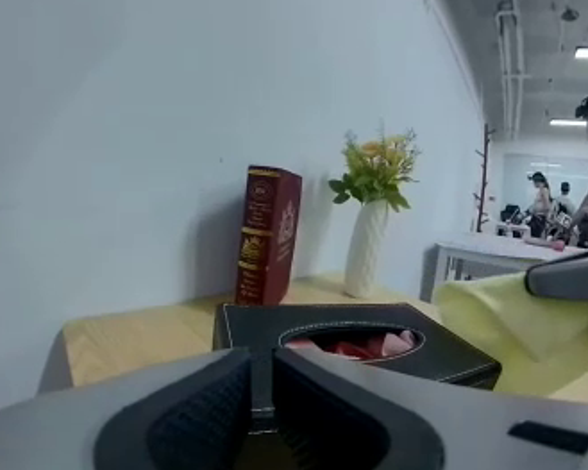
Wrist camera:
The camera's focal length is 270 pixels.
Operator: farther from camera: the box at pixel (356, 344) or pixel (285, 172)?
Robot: pixel (285, 172)
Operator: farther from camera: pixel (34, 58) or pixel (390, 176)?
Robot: pixel (390, 176)
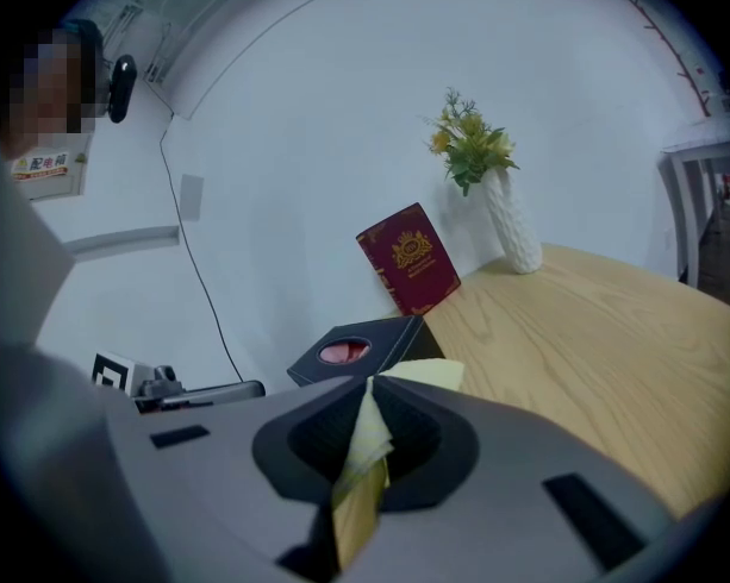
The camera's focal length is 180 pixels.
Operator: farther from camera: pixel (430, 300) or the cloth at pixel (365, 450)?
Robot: pixel (430, 300)
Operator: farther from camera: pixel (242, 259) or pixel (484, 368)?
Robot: pixel (242, 259)
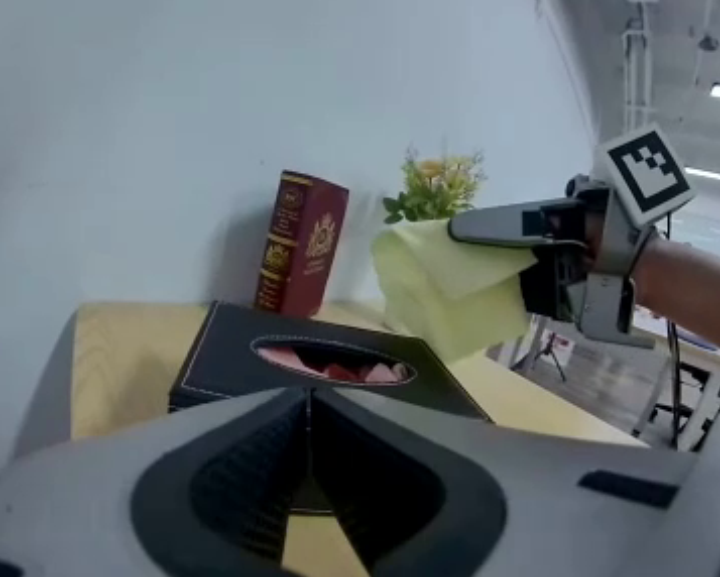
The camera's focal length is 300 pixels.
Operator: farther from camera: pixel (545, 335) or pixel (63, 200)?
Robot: pixel (545, 335)
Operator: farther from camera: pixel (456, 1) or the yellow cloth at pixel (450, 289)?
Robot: pixel (456, 1)
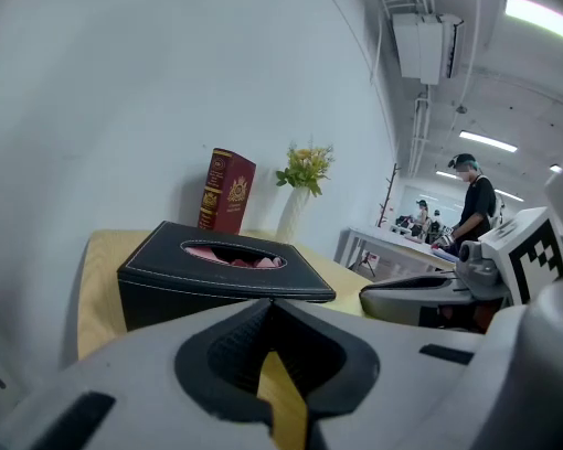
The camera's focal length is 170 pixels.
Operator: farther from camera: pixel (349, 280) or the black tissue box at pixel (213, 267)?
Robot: pixel (349, 280)
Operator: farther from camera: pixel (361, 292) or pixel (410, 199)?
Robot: pixel (410, 199)
